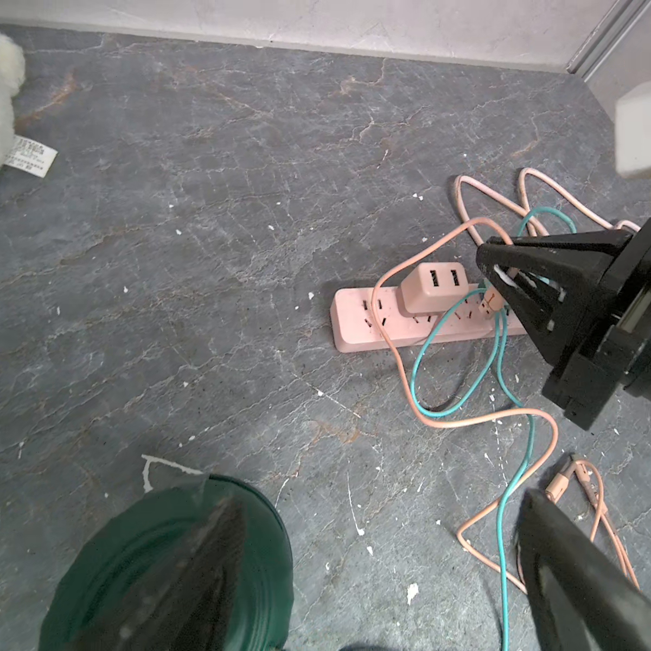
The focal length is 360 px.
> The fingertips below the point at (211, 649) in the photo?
nope
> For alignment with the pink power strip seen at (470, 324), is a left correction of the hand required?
nope
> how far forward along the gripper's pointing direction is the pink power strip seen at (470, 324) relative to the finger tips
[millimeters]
222 millimeters
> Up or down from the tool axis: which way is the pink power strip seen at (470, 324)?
down
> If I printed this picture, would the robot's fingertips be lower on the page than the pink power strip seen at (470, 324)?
yep
